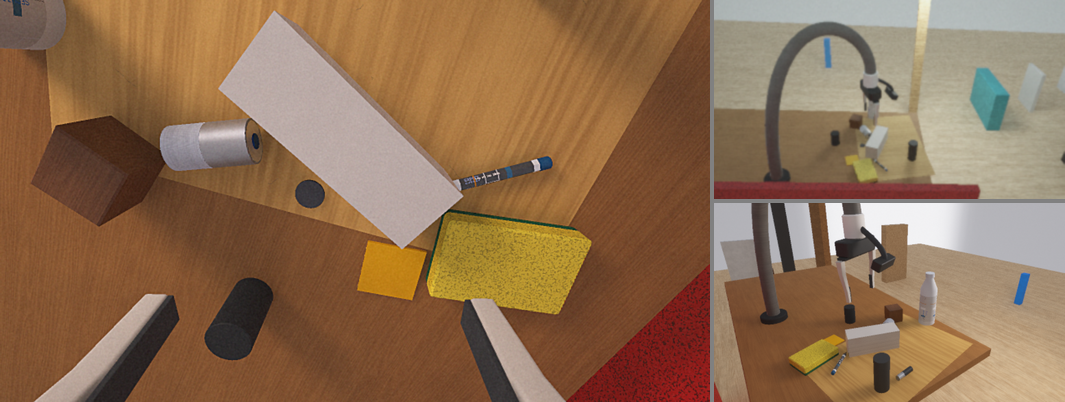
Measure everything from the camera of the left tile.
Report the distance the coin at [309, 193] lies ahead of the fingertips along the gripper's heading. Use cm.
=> 16.0 cm
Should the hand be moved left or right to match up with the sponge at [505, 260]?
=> right
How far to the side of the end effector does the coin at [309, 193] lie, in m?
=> left by 0.024 m
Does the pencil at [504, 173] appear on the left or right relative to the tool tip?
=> right
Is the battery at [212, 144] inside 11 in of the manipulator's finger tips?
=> yes
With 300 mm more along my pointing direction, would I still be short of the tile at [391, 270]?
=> no
